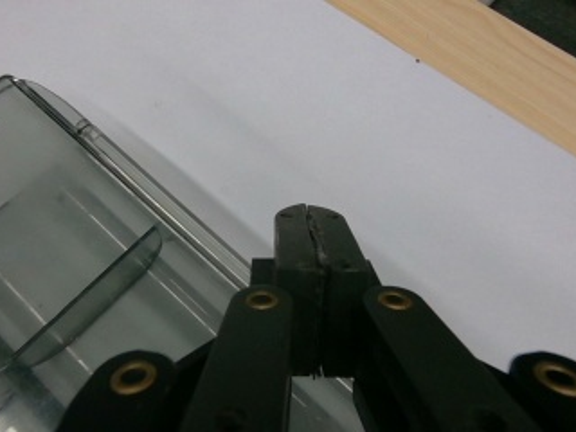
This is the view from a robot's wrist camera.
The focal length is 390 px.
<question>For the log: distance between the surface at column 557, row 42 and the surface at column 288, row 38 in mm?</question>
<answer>1339 millimeters</answer>
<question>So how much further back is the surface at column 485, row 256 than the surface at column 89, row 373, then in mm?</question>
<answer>37 millimeters</answer>
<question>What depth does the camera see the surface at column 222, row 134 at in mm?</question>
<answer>178 millimeters</answer>
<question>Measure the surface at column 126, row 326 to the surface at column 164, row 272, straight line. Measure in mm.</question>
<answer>24 millimeters</answer>
